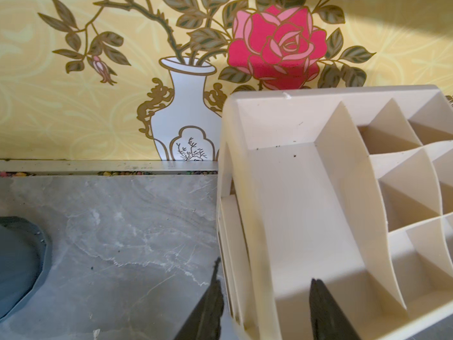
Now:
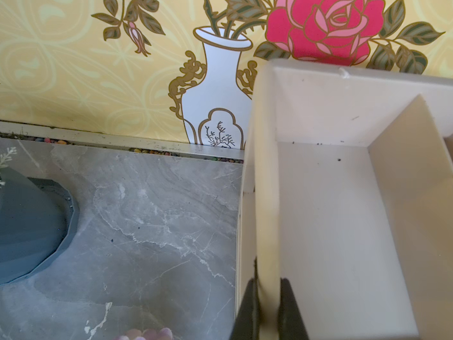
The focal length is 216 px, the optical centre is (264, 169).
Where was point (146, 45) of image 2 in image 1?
[112, 75]
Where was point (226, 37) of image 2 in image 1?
[191, 64]
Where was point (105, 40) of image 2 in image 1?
[68, 72]
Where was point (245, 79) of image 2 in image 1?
[212, 99]
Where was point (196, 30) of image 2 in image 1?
[161, 60]
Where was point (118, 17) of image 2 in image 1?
[81, 52]
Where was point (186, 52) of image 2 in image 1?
[153, 79]
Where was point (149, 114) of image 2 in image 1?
[118, 137]
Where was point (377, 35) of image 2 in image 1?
[323, 57]
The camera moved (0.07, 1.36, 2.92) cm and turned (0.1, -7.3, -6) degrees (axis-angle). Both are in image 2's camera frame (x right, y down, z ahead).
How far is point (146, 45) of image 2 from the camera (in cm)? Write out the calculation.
In image 1: (112, 75)
Lens distortion: small, but non-square pixels can throw off triangulation
Depth ~ 25.4 cm
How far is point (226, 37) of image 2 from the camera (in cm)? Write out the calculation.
In image 1: (191, 64)
Lens distortion: small, but non-square pixels can throw off triangulation
Depth ~ 24.2 cm
